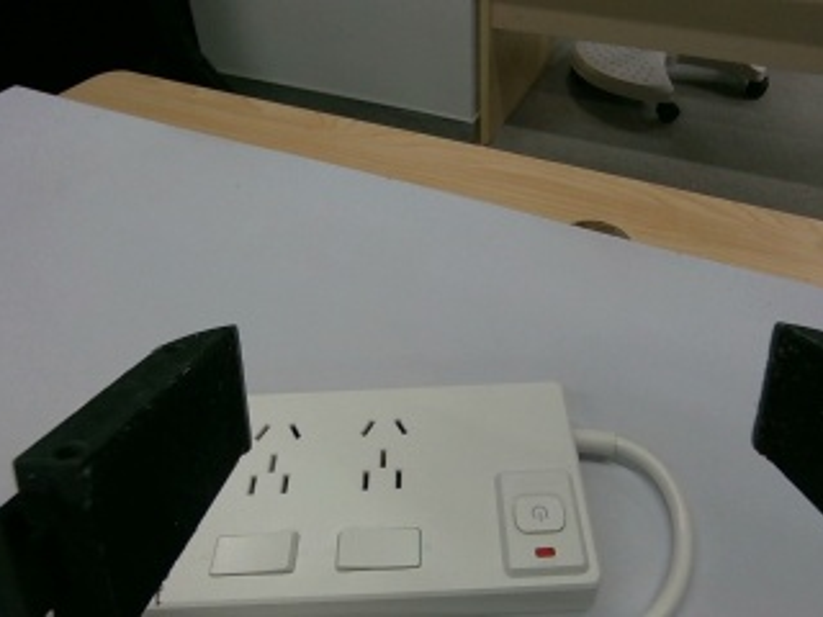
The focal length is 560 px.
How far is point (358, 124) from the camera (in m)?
0.494
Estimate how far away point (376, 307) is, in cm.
31.2
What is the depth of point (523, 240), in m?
0.348
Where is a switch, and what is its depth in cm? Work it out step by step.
Location: (261, 554)
Edge pixels: (214, 554), (294, 554)
Size in the image = 294 - 214 = 80 px
Real size ≈ 2.9 cm
Distance from the camera = focal length · real size / size in the image = 560 · 2.9 / 80 = 20.3 cm
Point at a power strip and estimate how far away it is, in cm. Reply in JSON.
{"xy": [397, 507], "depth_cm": 20.6}
